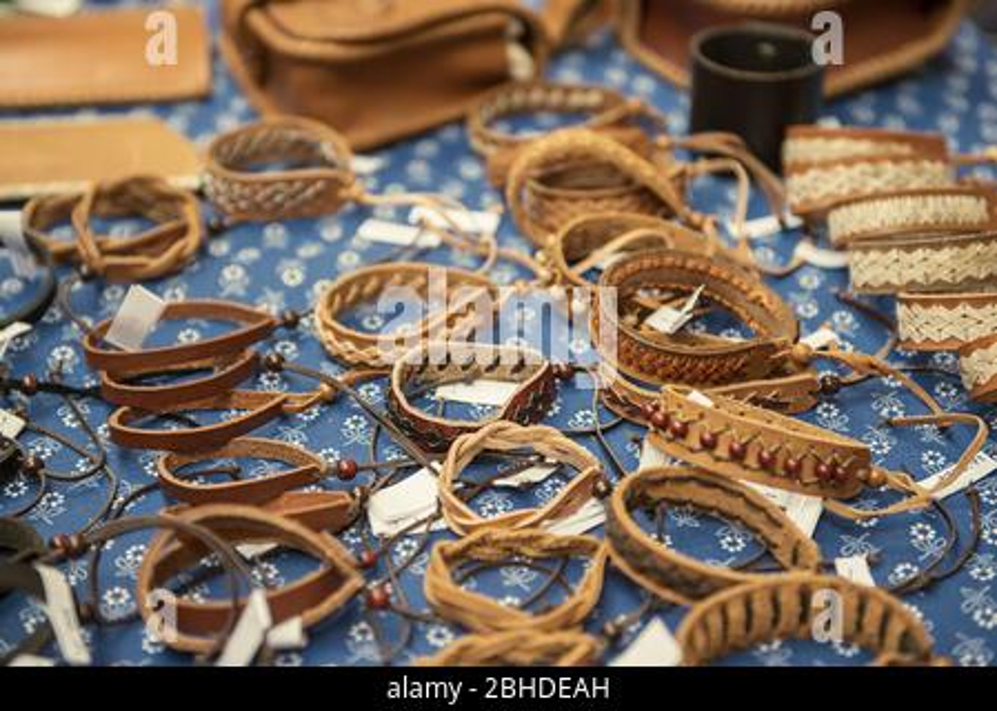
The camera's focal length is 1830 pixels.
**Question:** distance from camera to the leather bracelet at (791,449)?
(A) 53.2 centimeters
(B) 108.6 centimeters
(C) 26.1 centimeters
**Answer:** A

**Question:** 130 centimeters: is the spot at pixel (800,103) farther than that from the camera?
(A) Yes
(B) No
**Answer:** B

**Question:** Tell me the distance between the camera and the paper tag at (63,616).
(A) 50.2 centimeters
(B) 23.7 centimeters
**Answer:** A

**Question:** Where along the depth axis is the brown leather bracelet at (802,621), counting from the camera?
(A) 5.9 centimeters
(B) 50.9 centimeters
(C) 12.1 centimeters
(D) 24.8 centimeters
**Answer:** B

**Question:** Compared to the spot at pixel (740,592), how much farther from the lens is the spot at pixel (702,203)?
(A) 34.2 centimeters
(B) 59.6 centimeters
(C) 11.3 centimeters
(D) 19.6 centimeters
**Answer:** D

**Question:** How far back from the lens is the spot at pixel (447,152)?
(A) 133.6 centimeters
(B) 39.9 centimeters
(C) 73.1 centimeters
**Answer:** C

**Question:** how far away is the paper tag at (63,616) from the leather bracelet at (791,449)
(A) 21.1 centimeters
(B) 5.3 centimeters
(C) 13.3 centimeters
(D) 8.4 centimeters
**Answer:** A

